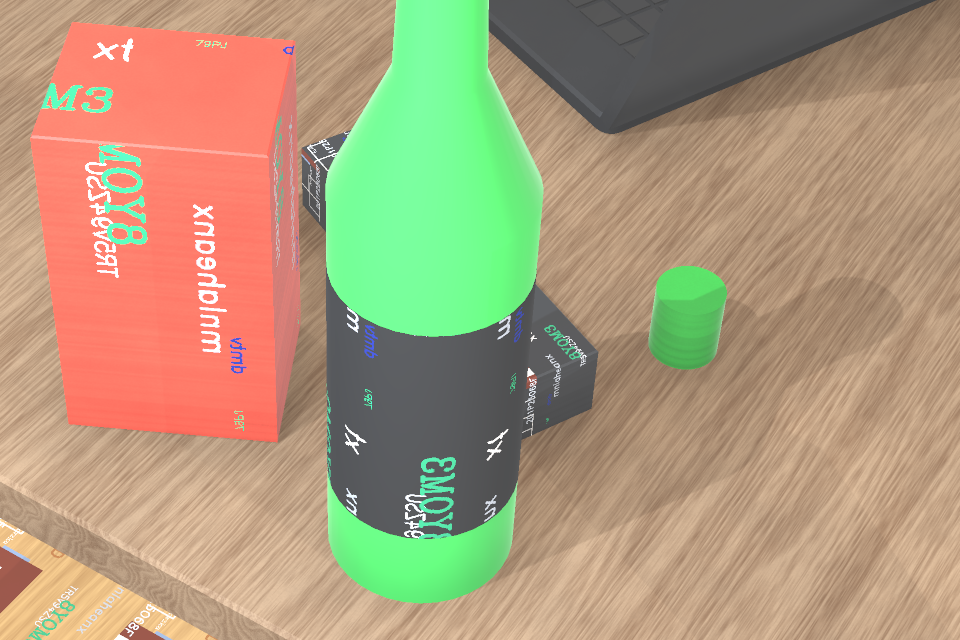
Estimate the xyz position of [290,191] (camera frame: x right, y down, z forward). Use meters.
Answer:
(-0.078, -0.053, 0.857)

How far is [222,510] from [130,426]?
0.060 m

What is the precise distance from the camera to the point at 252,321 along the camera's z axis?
0.839 m

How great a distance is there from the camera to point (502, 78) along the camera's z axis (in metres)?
1.076

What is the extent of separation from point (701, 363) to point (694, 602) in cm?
13.3

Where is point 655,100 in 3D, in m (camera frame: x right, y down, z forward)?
(0.087, -0.109, 1.037)

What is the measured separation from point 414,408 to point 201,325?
0.130 m

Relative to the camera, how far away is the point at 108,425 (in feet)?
2.915

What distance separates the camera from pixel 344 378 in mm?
763

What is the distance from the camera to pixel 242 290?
32.55 inches

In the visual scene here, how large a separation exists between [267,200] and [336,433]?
9.2cm

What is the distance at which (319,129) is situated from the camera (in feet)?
3.410

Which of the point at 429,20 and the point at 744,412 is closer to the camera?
the point at 429,20

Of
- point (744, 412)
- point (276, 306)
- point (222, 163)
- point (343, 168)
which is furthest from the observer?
point (744, 412)

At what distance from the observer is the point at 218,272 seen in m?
0.821

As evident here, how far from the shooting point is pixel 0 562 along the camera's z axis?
1.698 meters

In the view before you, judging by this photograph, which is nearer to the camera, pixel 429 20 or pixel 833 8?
pixel 429 20

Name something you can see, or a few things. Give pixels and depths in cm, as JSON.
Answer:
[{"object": "cylinder", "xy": [687, 317], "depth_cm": 90.9}]
